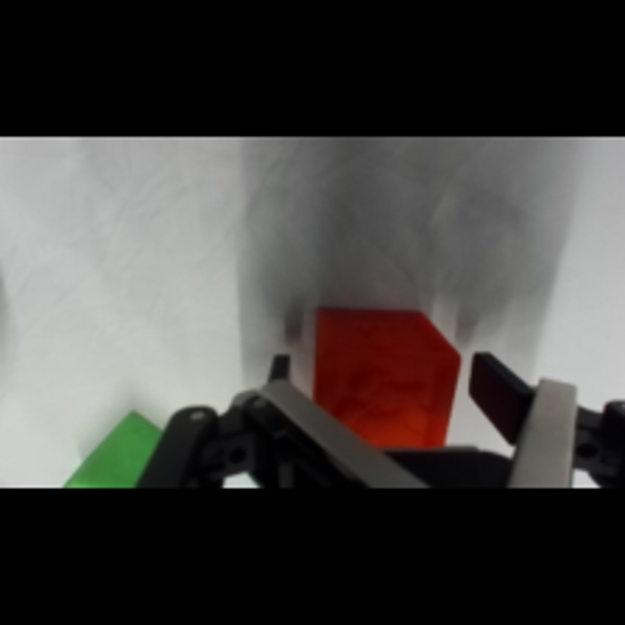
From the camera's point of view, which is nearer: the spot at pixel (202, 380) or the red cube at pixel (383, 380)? the red cube at pixel (383, 380)
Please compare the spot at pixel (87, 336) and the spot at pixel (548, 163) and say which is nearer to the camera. the spot at pixel (548, 163)
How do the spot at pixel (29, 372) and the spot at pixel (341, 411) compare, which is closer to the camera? the spot at pixel (341, 411)
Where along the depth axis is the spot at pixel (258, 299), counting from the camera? about 0.166 meters
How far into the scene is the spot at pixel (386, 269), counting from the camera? about 0.160 meters
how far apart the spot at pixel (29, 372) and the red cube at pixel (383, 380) about 0.189 meters
